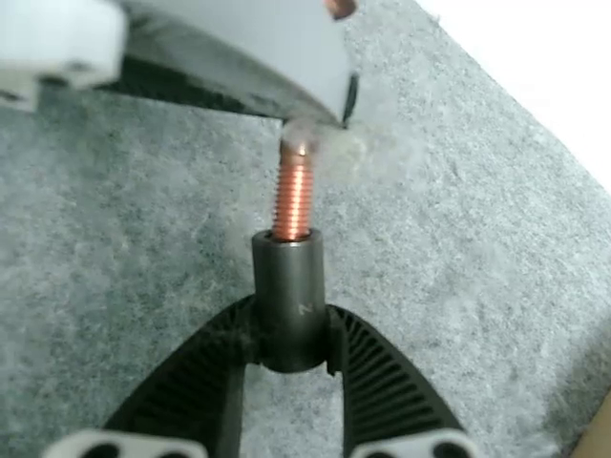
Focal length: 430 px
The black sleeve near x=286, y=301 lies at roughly 11 cm from the camera.
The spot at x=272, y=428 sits 17 cm from the camera.
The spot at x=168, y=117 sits 23 cm from the camera.
